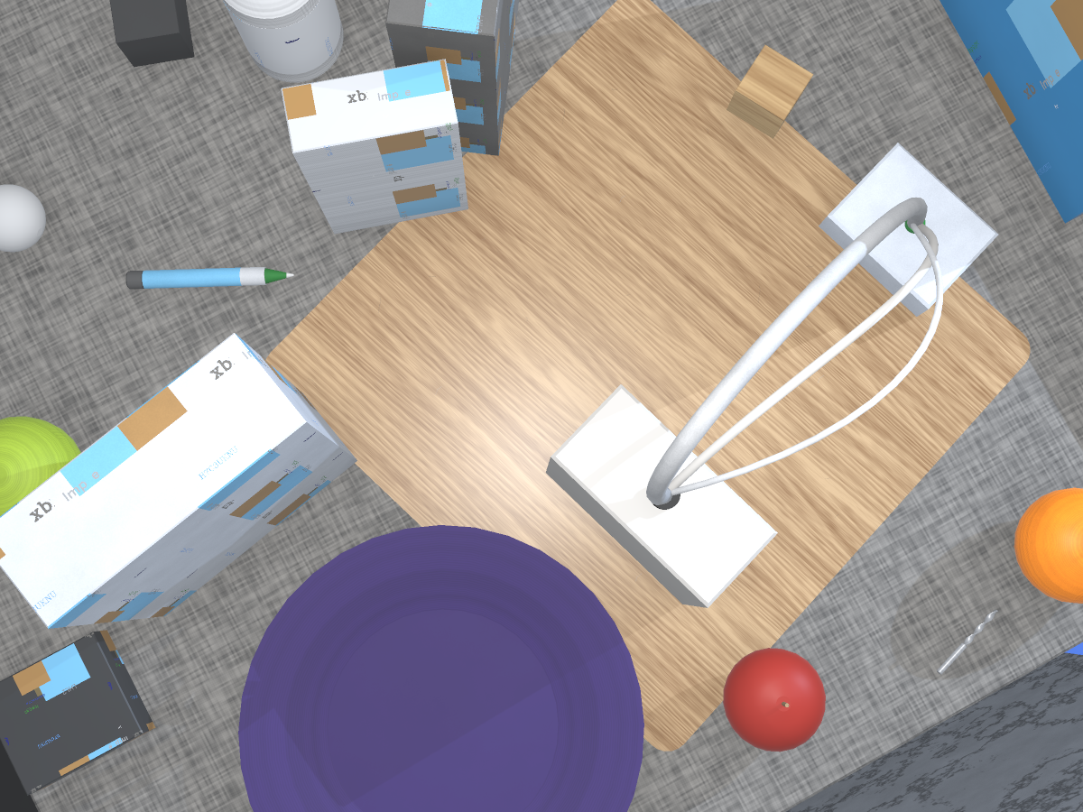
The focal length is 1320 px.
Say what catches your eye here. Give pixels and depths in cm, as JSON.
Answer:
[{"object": "marker", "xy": [203, 277], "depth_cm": 87.8}]

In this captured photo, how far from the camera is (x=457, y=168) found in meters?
0.807

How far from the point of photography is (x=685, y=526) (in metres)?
0.757

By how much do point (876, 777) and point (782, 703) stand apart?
0.739 meters

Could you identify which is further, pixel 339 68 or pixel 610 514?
pixel 339 68

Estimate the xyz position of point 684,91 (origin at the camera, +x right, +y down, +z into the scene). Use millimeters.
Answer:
(99, -218, 914)

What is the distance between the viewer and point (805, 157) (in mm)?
910

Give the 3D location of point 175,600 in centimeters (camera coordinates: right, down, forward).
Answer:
(-23.2, 12.3, 83.6)

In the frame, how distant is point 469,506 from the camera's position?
87.4cm

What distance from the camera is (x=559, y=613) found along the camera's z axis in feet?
2.801

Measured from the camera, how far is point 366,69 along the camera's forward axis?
91.2 cm

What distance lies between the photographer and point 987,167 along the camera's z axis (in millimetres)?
912

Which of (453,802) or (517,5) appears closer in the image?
(453,802)

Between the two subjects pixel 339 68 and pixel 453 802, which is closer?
pixel 453 802

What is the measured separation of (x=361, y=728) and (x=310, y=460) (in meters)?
0.201

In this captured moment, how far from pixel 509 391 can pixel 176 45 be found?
0.322m

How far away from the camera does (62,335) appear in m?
0.884

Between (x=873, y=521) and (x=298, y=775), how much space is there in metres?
0.409
